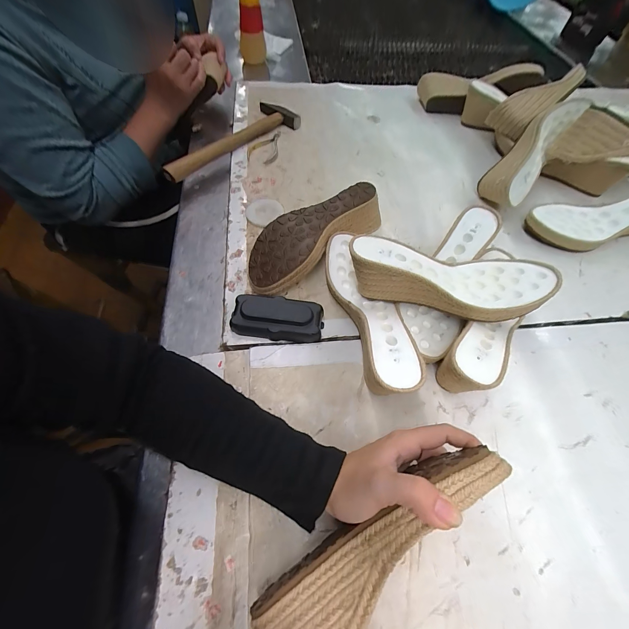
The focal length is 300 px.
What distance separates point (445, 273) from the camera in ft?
1.10

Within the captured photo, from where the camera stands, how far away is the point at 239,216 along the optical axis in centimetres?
45.2

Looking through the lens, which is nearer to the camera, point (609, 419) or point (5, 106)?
point (609, 419)

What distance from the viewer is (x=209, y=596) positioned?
9.38 inches

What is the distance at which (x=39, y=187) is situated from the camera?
47.0cm

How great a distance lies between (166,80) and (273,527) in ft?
2.16

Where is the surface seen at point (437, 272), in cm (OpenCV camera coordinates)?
(13.5, -4.7, 32.7)

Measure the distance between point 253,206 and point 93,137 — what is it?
14.94 inches

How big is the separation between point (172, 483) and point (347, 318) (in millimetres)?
252

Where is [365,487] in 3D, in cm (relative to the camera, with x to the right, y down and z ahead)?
(3.5, 12.0, 20.6)

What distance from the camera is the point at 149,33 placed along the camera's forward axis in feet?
1.62

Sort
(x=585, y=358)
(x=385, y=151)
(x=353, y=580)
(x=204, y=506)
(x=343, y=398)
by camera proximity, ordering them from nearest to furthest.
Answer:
(x=353, y=580) → (x=204, y=506) → (x=343, y=398) → (x=585, y=358) → (x=385, y=151)

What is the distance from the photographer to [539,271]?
33.1cm

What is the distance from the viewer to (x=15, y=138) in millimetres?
412

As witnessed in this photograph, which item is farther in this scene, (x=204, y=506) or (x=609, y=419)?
(x=609, y=419)

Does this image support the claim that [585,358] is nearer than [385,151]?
Yes

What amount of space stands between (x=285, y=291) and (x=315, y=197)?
0.20 meters

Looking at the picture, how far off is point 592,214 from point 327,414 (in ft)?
1.68

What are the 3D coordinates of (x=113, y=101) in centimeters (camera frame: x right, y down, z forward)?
(-35.7, -37.8, 52.7)

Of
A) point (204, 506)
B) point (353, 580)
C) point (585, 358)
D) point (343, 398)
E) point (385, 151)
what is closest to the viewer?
point (353, 580)

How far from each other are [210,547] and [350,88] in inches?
33.07

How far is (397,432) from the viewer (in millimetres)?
252

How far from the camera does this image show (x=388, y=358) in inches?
11.37
